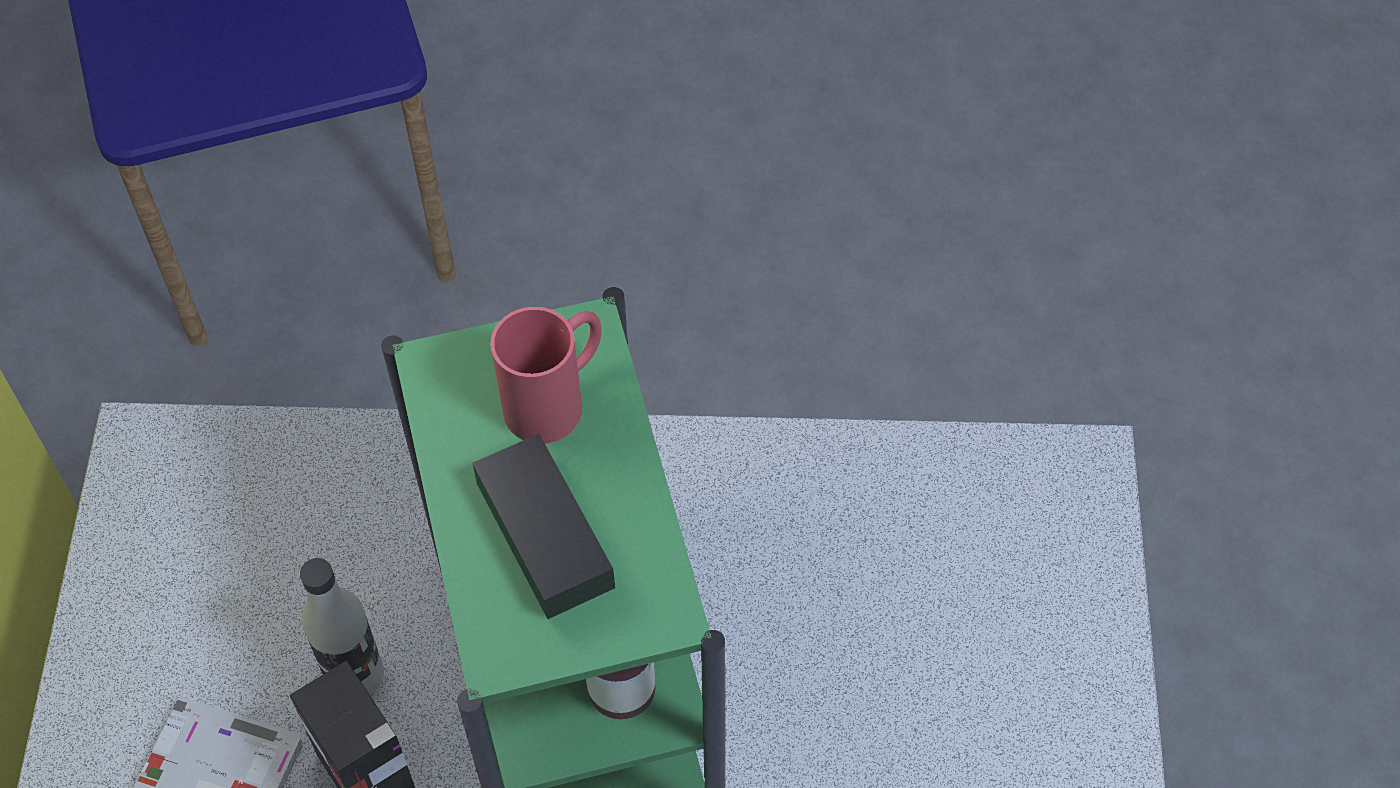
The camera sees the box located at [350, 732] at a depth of 6.2 ft.
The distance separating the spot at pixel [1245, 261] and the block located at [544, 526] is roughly 5.8 ft.
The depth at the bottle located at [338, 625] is 6.4 ft.
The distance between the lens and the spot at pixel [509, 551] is 5.5 ft.
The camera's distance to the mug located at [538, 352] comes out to 5.7 ft.
